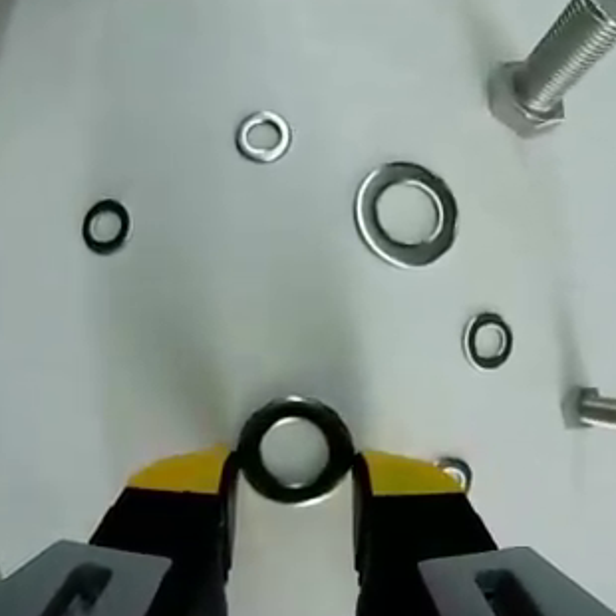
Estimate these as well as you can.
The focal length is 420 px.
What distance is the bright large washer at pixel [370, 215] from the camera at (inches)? Approximately 5 inches.
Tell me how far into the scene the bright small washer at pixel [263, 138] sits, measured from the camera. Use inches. Approximately 5 inches.
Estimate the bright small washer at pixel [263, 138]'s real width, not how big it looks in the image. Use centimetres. Approximately 2 centimetres.
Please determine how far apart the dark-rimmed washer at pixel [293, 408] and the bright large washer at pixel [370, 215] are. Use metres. Approximately 0.07 metres.
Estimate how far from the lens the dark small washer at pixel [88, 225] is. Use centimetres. Approximately 14 centimetres.
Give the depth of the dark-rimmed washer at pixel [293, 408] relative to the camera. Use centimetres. Approximately 12 centimetres.
